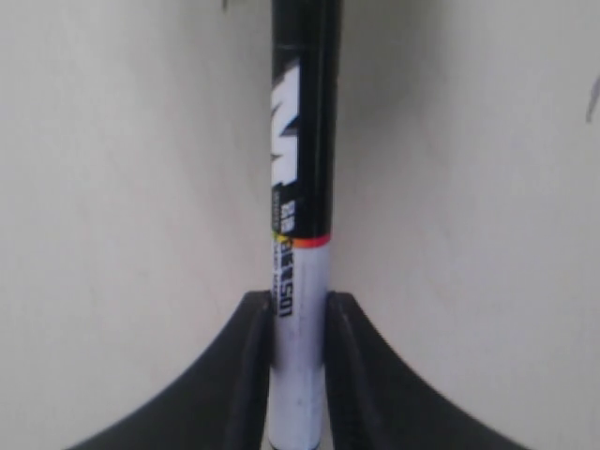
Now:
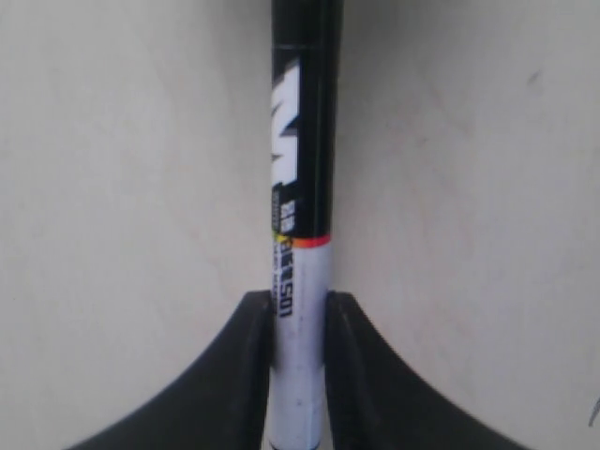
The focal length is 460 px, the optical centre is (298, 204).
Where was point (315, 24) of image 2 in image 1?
moved
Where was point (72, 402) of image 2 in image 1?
out of view
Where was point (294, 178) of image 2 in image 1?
moved
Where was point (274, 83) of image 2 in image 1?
moved
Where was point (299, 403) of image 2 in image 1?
moved
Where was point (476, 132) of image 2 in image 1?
out of view
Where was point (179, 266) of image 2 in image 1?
out of view
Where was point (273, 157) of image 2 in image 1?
moved
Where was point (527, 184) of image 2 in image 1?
out of view
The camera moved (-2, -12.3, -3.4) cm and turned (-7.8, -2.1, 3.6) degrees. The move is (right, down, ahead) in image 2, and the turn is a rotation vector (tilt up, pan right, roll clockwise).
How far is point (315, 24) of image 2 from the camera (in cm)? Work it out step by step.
In image 1: it moved, so can't triangulate
Depth by eye ≈ 8.7 cm
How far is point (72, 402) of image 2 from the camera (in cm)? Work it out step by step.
In image 1: out of view, so can't triangulate
Depth by eye ≈ 15.9 cm
